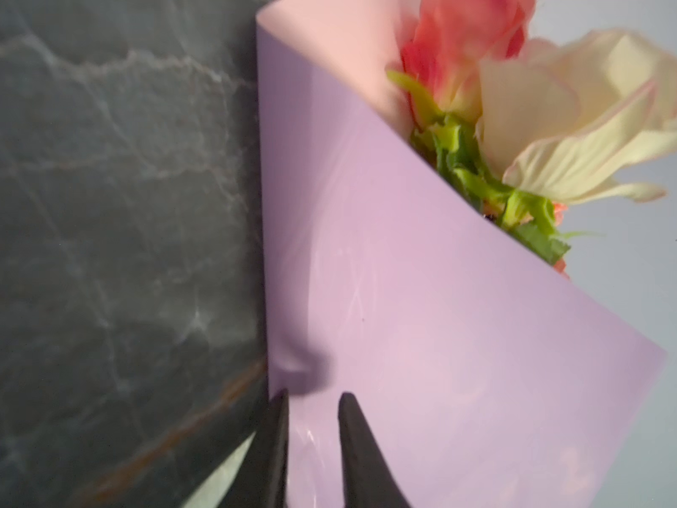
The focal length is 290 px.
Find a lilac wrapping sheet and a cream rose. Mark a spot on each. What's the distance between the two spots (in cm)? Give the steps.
Lilac wrapping sheet: at (499, 378), depth ≈ 15.8 cm
Cream rose: at (586, 110), depth ≈ 8.9 cm
Difference across the image ≈ 10.9 cm
Depth difference = 15.8 − 8.9 = 6.9 cm
Total distance = √(difference across the image² + depth difference²) = √(10.9² + 6.9²) = 12.9 cm
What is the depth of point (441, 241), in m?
0.127
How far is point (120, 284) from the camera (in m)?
0.064
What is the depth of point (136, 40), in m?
0.062
